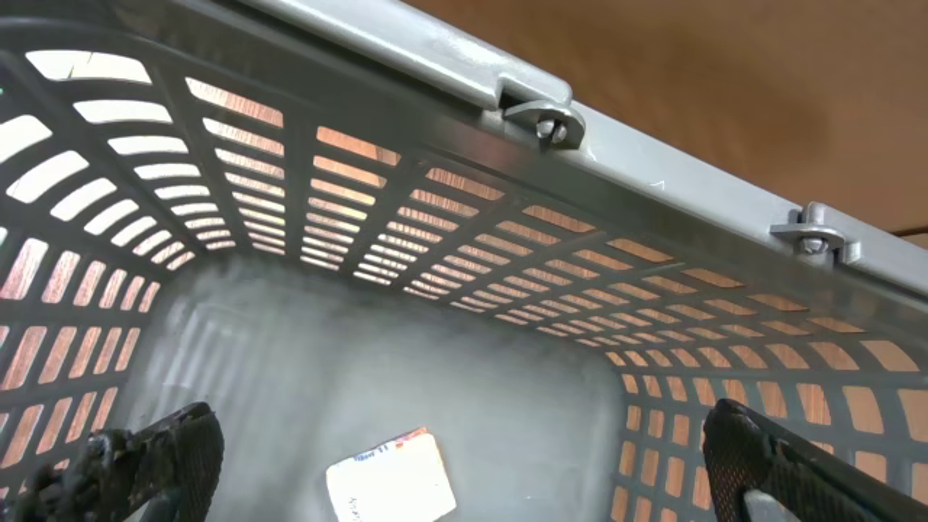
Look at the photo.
Only counting the approach direction, the grey basket at (x=434, y=189) is forward of the fingertip plane by 0.09m.
In the wrist view, the vertical jog that puts the tool tip in line with the grey basket at (x=434, y=189) is 0.02m up.
To bring the tool in line with the grey basket at (x=434, y=189), nudge it left.
